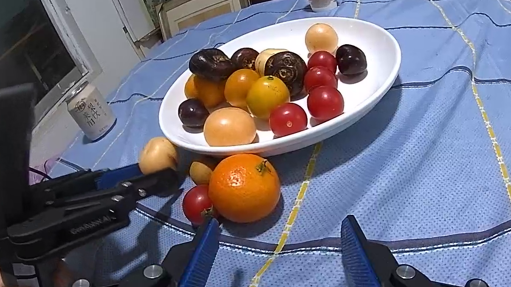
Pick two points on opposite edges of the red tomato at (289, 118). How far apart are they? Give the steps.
Physical span ~ 2.8 cm
Edges: (269, 125), (305, 113)
Apparent span = sqrt((305 - 269)**2 + (125 - 113)**2) = 38 px
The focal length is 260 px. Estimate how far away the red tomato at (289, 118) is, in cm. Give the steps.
Distance = focal length * physical span / apparent span = 260 * 2.8 / 38 = 19.2 cm
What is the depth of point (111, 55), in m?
1.197
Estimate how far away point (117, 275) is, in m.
0.165
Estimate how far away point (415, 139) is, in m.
0.172
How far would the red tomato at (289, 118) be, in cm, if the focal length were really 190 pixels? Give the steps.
Distance = focal length * physical span / apparent span = 190 * 2.8 / 38 = 14.0 cm
